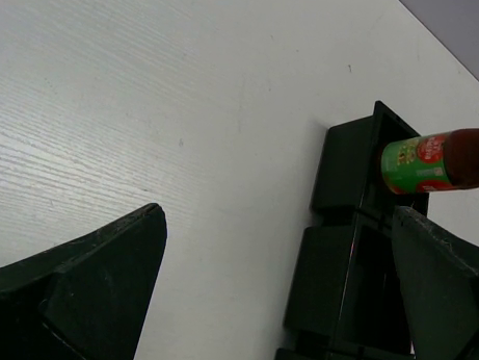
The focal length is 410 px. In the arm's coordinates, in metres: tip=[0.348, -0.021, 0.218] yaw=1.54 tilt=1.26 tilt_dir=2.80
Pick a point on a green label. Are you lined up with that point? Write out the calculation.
Green label: at (416, 166)
Where the gripper would land if it went straight down: (97, 241)
Error right in the image ≈ 0.222 m
Error up in the image ≈ 0.070 m
Image right, in the arm's axes = (cos(yaw), sin(yaw)) = (cos(1.54), sin(1.54)) = (0.031, 1.000)
Image up, in the arm's axes = (-sin(yaw), cos(yaw)) = (-1.000, 0.031)
Move = error right × image right + error up × image up = 0.222 × (0.031, 1.000) + 0.070 × (-1.000, 0.031) = (-0.063, 0.224) m
Goal = tip + move = (0.348, -0.021) + (-0.063, 0.224) = (0.285, 0.203) m
Distance to move = √((-0.063)² + 0.224²) = 0.233 m
Lined up (within 0.02 m)? 0.233 ≥ 0.02, so no
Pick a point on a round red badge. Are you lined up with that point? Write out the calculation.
Round red badge: at (430, 150)
Where the gripper would land if it went straight down: (97, 241)
Error right in the image ≈ 0.222 m
Error up in the image ≈ 0.082 m
Image right, in the arm's axes = (cos(yaw), sin(yaw)) = (cos(1.54), sin(1.54)) = (0.031, 1.000)
Image up, in the arm's axes = (-sin(yaw), cos(yaw)) = (-1.000, 0.031)
Move = error right × image right + error up × image up = 0.222 × (0.031, 1.000) + 0.082 × (-1.000, 0.031) = (-0.075, 0.225) m
Goal = tip + move = (0.348, -0.021) + (-0.075, 0.225) = (0.273, 0.204) m
Distance to move = √((-0.075)² + 0.225²) = 0.237 m
Lined up (within 0.02 m)? 0.237 ≥ 0.02, so no
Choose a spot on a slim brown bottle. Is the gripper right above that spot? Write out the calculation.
Slim brown bottle: at (472, 155)
Where the gripper would land if it went straight down: (97, 241)
Error right in the image ≈ 0.224 m
Error up in the image ≈ 0.070 m
Image right, in the arm's axes = (cos(yaw), sin(yaw)) = (cos(1.54), sin(1.54)) = (0.031, 1.000)
Image up, in the arm's axes = (-sin(yaw), cos(yaw)) = (-1.000, 0.031)
Move = error right × image right + error up × image up = 0.224 × (0.031, 1.000) + 0.070 × (-1.000, 0.031) = (-0.063, 0.226) m
Goal = tip + move = (0.348, -0.021) + (-0.063, 0.226) = (0.285, 0.205) m
Distance to move = √((-0.063)² + 0.226²) = 0.235 m
Lined up (within 0.02 m)? 0.235 ≥ 0.02, so no
